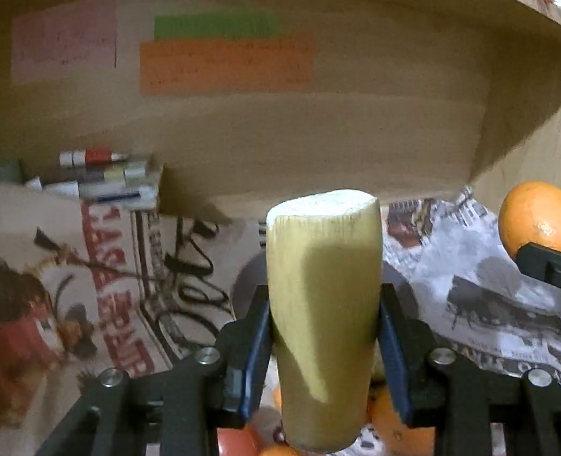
Guess how far point (427, 28) is from the lens. I need it in m. No need to be exact. -> Around 0.36 m
Find the distance between point (343, 319) and point (317, 147). I need it in m. No need to be exact. -> Around 0.36 m
how far away is point (266, 180) from point (328, 213)
I need it in m. No need to be exact. -> Around 0.35 m
Of point (507, 357) and point (343, 319), which has the smaller depth? -> Point (343, 319)
which one is more distant point (558, 295) or point (328, 213) -> Point (558, 295)
distance from camera to point (266, 180) (m)? No need to be exact. -> Around 0.43 m
depth from camera for point (317, 147)
I need it in m. No need to be exact. -> Around 0.42 m
